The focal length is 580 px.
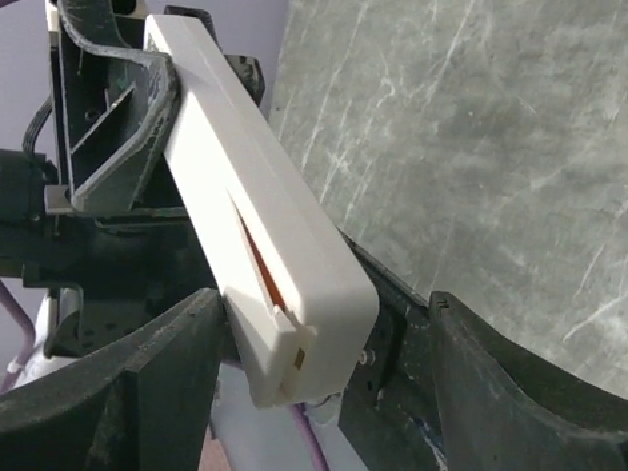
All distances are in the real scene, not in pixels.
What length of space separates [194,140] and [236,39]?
0.52m

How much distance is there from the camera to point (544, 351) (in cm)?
27.2

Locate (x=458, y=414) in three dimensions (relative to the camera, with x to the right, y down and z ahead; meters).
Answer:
(0.027, 0.033, 0.106)

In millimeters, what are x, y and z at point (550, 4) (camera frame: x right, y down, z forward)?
(118, -115, 279)

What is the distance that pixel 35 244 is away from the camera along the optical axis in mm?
309

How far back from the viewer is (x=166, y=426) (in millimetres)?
104

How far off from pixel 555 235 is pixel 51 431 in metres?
0.25

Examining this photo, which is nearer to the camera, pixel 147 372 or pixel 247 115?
pixel 147 372

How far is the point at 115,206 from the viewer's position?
0.23 m

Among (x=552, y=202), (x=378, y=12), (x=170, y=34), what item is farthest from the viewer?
(x=378, y=12)

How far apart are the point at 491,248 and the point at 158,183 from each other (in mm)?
178

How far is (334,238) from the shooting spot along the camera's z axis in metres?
0.13

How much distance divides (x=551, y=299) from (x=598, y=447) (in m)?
0.24

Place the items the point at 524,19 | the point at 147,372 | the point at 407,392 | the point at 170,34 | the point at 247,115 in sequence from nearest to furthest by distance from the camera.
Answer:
the point at 147,372, the point at 247,115, the point at 170,34, the point at 524,19, the point at 407,392

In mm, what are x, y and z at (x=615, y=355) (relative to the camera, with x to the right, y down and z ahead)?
(127, 51, 237)

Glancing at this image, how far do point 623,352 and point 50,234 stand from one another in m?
0.28

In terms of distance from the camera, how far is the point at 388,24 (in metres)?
0.42

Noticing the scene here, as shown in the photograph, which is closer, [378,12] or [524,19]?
[524,19]

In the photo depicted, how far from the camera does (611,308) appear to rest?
0.24 m

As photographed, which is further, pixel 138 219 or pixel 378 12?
pixel 378 12

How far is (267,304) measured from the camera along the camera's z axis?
124 millimetres

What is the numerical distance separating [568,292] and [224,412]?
0.56m

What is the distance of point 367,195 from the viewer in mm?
440
